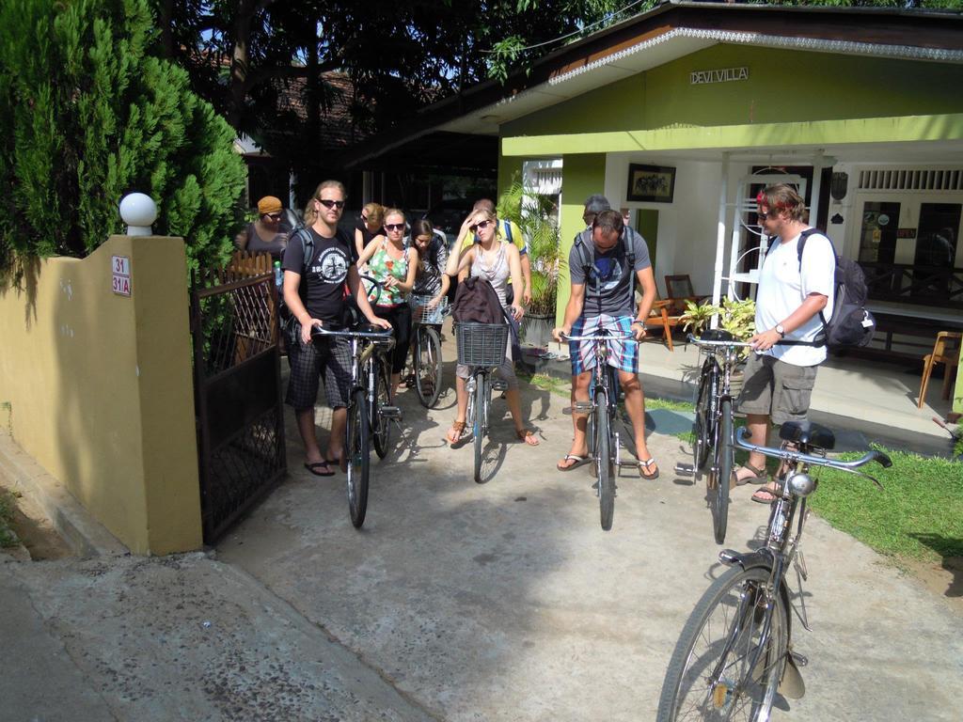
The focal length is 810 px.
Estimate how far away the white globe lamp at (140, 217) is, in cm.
393.0
